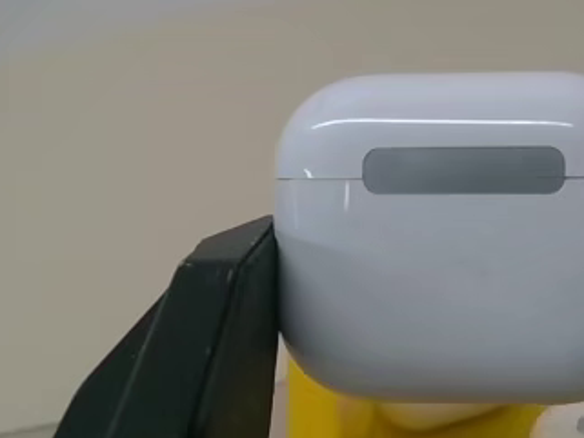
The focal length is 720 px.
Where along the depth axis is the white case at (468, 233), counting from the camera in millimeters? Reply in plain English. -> Maybe 85 mm.
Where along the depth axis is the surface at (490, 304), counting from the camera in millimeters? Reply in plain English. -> Maybe 85 mm.
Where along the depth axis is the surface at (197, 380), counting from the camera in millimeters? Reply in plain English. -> Maybe 65 mm.
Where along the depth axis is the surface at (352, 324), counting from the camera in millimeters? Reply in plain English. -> Maybe 89 mm.
